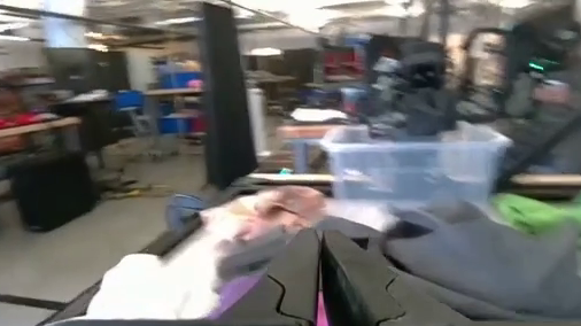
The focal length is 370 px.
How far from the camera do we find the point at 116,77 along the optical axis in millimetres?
4930

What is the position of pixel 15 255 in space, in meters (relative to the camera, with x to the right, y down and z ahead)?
(-2.055, 0.691, 2.708)

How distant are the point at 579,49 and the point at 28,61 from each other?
506.4 cm

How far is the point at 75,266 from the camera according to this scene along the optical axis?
96.96 inches

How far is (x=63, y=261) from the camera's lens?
8.393ft

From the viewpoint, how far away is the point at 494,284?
1.130 ft

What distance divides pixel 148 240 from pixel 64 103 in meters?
2.232

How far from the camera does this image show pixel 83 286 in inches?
86.39

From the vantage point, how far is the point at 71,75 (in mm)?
4442

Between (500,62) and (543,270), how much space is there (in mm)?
1838

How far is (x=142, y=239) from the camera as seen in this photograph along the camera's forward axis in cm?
282.8

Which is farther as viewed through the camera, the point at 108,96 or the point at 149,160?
the point at 149,160

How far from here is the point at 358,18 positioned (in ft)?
16.898

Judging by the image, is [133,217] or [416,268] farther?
[133,217]

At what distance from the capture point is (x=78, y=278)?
2.297 metres

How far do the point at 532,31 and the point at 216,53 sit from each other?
2.633 m

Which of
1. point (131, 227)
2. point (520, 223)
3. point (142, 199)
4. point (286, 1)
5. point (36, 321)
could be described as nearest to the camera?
point (520, 223)

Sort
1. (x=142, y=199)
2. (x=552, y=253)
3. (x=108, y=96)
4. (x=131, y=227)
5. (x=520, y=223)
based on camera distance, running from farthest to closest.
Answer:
(x=108, y=96) > (x=142, y=199) > (x=131, y=227) > (x=520, y=223) > (x=552, y=253)

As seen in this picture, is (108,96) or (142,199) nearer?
(142,199)

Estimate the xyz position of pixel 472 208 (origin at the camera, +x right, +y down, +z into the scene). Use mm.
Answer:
(209, 53, 425)

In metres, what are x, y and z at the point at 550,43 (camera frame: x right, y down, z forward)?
(1.250, -0.575, 1.809)

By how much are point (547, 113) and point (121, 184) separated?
3941 millimetres

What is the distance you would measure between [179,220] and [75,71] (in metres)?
4.587
